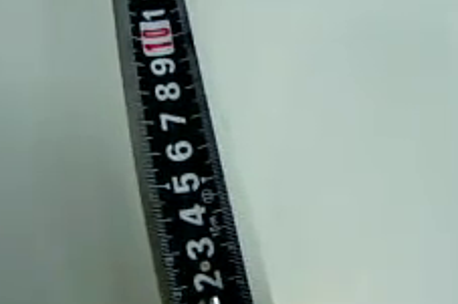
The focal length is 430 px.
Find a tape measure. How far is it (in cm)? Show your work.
Pixel: (182, 180)
Edges: (128, 103), (203, 86)
Span in pixels = sqrt((203 - 128)^2 + (103 - 86)^2) = 77 px
Actual span: about 2.3 cm
Depth = focal length * actual span / span in pixels = 430 * 2.3 / 77 = 12.8 cm
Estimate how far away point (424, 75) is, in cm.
15.4
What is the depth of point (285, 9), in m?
0.162
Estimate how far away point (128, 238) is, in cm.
13.6
